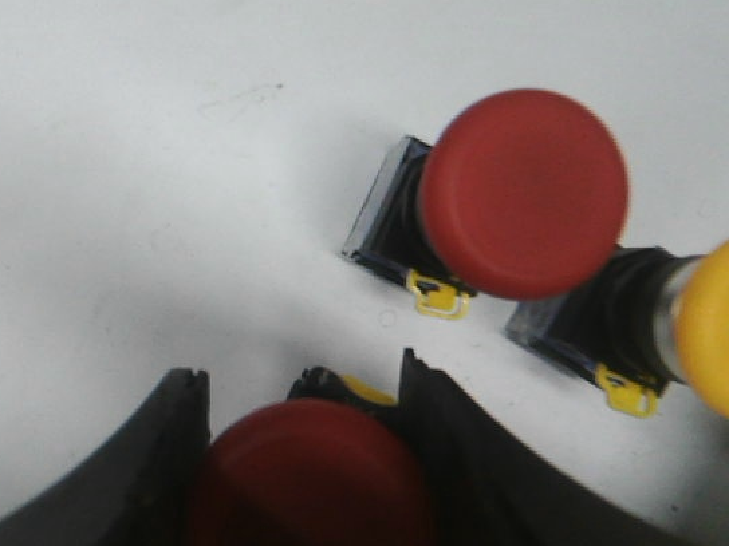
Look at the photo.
From the lens, the red button seen at (x=523, y=200) is about 0.120 m away.
The red button seen at (x=523, y=200) is approximately 0.038 m in width.
The yellow button seen at (x=701, y=332) lies at a distance from the red button seen at (x=523, y=200) of about 0.043 m.
